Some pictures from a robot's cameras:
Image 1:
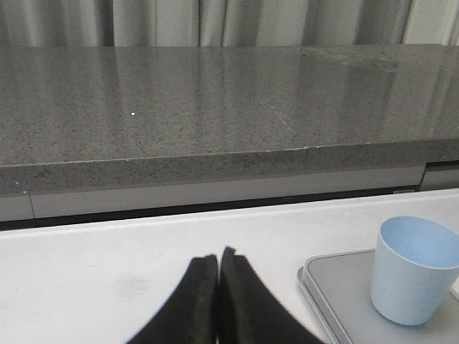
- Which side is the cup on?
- Right.
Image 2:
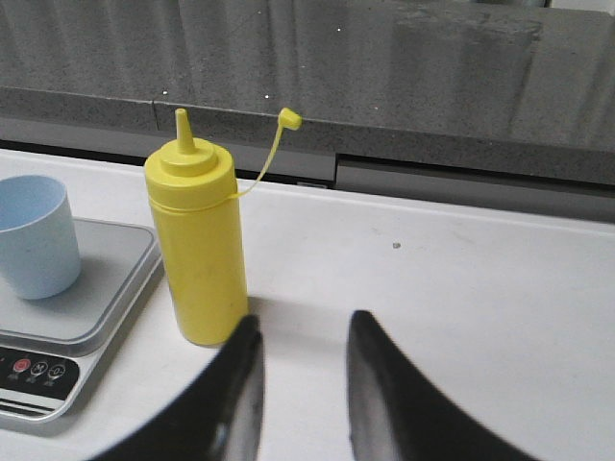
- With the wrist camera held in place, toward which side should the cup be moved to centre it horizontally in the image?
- Right.
